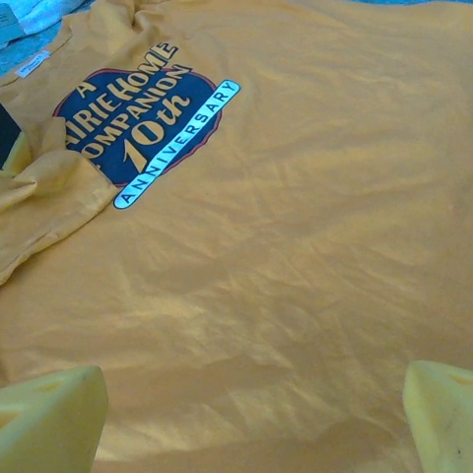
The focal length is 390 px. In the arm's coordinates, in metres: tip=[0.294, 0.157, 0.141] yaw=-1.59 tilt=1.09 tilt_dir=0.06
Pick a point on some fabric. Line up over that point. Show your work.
Fabric: pixel (351, 221)
Where the gripper would land: (291, 451)
Error right in the image ≈ 0.050 m
Error up in the image ≈ 0.137 m
Image right, in the arm's axes = (cos(yaw), sin(yaw)) = (cos(-1.59), sin(-1.59)) = (-0.019, -1.000)
Image up, in the arm's axes = (-sin(yaw), cos(yaw)) = (1.000, -0.019)
Move = error right × image right + error up × image up = 0.050 × (-0.019, -1.000) + 0.137 × (1.000, -0.019) = (0.136, -0.053) m
Goal = tip + move = (0.294, 0.157) + (0.136, -0.053) = (0.430, 0.104) m
Length of the move = √(0.136² + (-0.053)²) = 0.146 m
Lined up before the move (within 0.02 m)? 0.146 ≥ 0.02, so no
